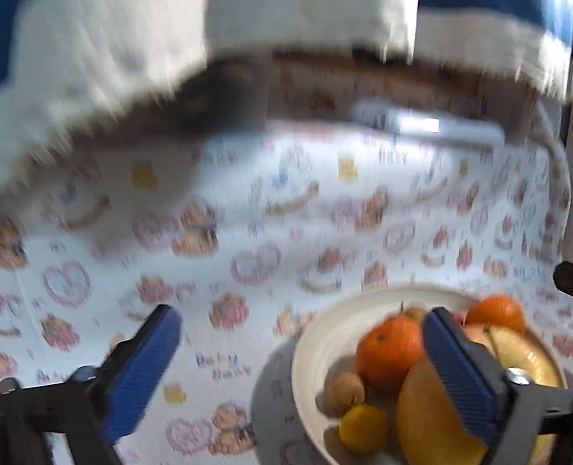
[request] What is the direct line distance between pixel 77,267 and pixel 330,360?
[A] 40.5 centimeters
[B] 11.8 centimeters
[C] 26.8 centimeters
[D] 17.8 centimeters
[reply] D
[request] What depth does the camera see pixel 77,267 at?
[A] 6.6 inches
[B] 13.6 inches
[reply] A
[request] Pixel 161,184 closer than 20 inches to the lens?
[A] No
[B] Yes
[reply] B
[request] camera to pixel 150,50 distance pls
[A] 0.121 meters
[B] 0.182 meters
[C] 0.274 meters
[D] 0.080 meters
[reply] D
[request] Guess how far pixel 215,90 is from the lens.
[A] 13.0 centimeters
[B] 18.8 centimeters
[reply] B
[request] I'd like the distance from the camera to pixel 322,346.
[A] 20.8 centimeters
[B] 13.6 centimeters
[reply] A
